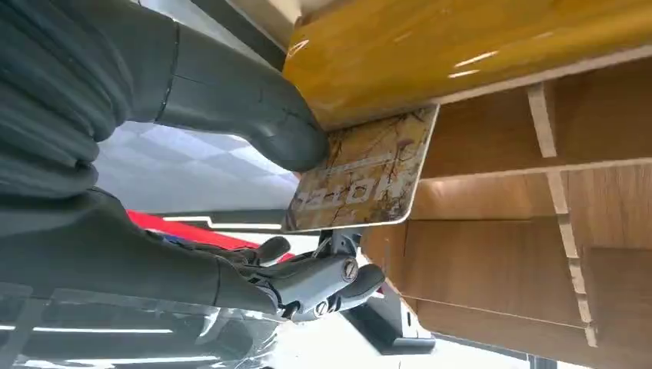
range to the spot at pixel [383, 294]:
124 centimeters
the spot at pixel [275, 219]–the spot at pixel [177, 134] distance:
184 centimeters
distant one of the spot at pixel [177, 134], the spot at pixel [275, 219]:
The spot at pixel [275, 219]
